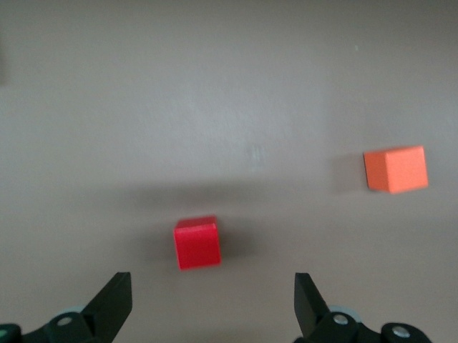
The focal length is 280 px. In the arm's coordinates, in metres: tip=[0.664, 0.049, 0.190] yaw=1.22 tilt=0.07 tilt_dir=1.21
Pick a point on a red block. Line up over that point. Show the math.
Red block: at (195, 234)
Where the gripper would land: (213, 208)
Error right in the picture ≈ -0.021 m
Error up in the picture ≈ -0.018 m
Picture right, in the arm's axes = (cos(yaw), sin(yaw)) = (cos(1.22), sin(1.22)) = (0.344, 0.939)
Picture up, in the arm's axes = (-sin(yaw), cos(yaw)) = (-0.939, 0.344)
Move = error right · picture right + error up · picture up = -0.021 · (0.344, 0.939) + (-0.018) · (-0.939, 0.344) = (0.010, -0.026) m
New position = tip + move = (0.664, 0.049) + (0.010, -0.026) = (0.674, 0.023) m
Distance to move = √(0.010² + (-0.026)²) = 0.028 m
Lined up before the move (within 0.02 m)? 0.028 ≥ 0.02, so no
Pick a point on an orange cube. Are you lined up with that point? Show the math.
Orange cube: at (395, 171)
Where the gripper would land: (213, 208)
Error right in the picture ≈ 0.218 m
Error up in the picture ≈ 0.047 m
Picture right, in the arm's axes = (cos(yaw), sin(yaw)) = (cos(1.22), sin(1.22)) = (0.344, 0.939)
Picture up, in the arm's axes = (-sin(yaw), cos(yaw)) = (-0.939, 0.344)
Move = error right · picture right + error up · picture up = 0.218 · (0.344, 0.939) + 0.047 · (-0.939, 0.344) = (0.031, 0.221) m
New position = tip + move = (0.664, 0.049) + (0.031, 0.221) = (0.695, 0.270) m
Distance to move = √(0.031² + 0.221²) = 0.223 m
Lined up (within 0.02 m)? 0.223 ≥ 0.02, so no
